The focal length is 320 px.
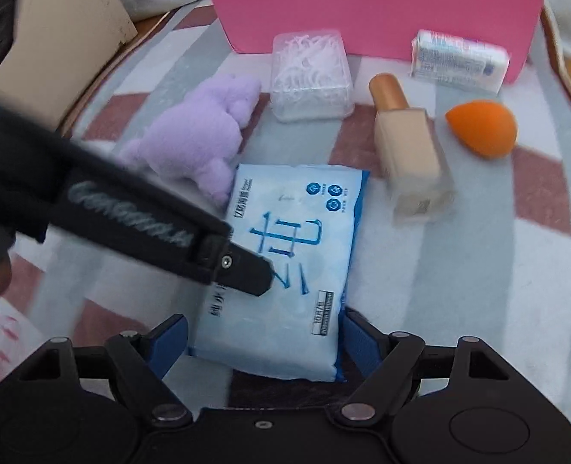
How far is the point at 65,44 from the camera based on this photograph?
288 mm

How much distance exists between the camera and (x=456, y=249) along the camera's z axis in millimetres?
170

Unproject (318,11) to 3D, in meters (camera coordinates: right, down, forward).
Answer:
(0.030, -0.183, 0.220)

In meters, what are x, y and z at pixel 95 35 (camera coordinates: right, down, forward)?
(-0.257, -0.281, 0.329)

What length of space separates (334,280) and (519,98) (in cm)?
24.7

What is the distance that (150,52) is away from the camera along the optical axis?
34.1cm

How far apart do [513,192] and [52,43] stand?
497mm

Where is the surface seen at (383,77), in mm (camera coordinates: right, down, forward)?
(71, -111, 204)

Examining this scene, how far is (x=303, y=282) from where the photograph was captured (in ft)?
0.511

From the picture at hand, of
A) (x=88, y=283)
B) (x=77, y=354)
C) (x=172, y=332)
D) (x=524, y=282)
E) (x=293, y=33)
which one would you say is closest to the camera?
(x=77, y=354)

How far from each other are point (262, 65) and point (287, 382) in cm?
26.5

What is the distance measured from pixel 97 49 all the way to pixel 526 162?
1.671ft

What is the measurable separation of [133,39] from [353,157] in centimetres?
41.0

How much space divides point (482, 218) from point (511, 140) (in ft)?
0.192

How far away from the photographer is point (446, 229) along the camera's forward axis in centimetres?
17.6

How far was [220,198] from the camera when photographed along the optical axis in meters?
0.197

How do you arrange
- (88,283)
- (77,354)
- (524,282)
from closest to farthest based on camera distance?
(77,354)
(524,282)
(88,283)

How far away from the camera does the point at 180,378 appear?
0.161 metres

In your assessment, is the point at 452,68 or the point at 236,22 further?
the point at 236,22

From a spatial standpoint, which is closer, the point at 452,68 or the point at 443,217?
the point at 443,217

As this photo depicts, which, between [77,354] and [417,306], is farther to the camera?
[417,306]

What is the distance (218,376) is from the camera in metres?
0.160

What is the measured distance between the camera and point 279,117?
225 millimetres
